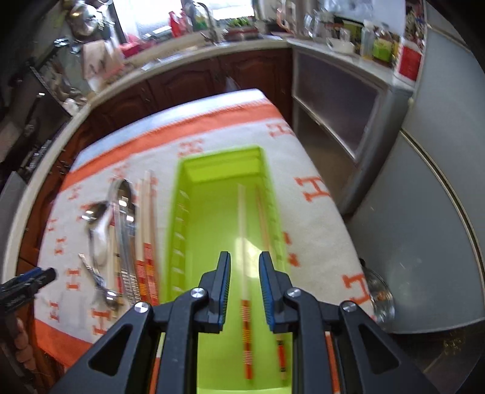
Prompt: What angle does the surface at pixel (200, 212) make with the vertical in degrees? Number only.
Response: 87

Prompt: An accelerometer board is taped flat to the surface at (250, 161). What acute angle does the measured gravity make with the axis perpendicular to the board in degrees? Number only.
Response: 78

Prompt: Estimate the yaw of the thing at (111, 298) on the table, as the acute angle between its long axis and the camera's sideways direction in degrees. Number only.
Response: 26

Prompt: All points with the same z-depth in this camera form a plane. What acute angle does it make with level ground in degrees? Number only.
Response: 37

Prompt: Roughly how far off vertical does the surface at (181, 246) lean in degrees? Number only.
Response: 7

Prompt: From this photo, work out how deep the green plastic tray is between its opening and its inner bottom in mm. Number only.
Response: 42

